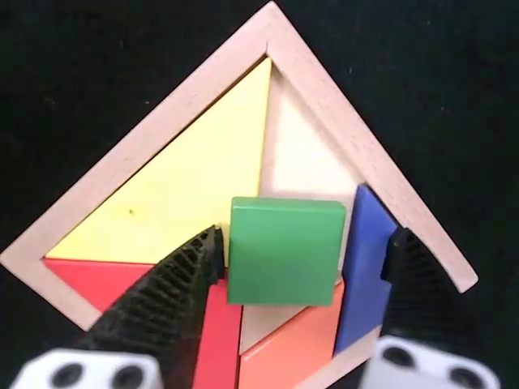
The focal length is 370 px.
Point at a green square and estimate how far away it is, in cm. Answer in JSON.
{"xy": [285, 252], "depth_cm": 11.7}
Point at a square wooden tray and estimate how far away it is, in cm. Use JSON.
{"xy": [324, 90], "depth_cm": 11.8}
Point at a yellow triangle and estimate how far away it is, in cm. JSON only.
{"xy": [187, 194], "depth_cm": 12.5}
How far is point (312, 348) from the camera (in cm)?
14.5
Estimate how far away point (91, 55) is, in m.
0.11
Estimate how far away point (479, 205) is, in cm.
13.6
